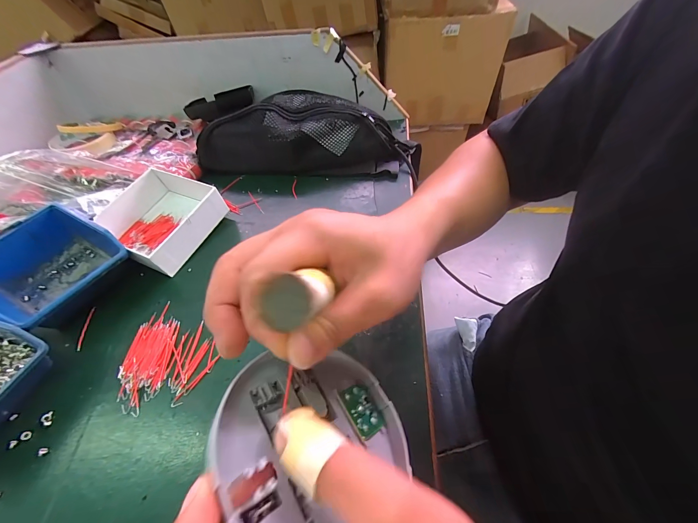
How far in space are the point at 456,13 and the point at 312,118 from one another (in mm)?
955

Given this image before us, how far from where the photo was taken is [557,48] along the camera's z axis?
1.25 meters

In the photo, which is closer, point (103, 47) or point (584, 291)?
point (584, 291)

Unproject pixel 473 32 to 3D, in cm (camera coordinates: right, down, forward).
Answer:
(46.1, -85.2, 109.0)

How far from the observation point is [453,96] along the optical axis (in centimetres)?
128.9

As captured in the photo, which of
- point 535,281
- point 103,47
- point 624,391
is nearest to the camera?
point 624,391

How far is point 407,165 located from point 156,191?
359 millimetres

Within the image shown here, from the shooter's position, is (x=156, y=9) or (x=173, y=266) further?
(x=156, y=9)

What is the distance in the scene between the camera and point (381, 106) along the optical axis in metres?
0.49

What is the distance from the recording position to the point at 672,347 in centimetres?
24.9

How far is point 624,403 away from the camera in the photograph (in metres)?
0.25

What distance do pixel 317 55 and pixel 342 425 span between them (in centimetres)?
48.5

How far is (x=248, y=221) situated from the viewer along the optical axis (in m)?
0.39

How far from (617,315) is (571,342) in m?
0.04

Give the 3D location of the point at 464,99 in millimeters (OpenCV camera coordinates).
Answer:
(518, -731, 1319)

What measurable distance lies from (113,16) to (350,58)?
51.61 inches

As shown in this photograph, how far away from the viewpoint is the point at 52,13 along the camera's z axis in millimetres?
1005

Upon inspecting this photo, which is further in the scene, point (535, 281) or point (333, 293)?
point (535, 281)

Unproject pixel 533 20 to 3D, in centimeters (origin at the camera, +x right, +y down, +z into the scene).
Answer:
(80.2, -105.1, 127.5)

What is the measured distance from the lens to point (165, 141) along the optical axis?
17.89 inches

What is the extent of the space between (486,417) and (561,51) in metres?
1.62

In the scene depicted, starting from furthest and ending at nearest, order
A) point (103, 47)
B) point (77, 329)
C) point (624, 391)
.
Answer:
point (103, 47), point (77, 329), point (624, 391)

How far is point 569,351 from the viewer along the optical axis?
285 millimetres
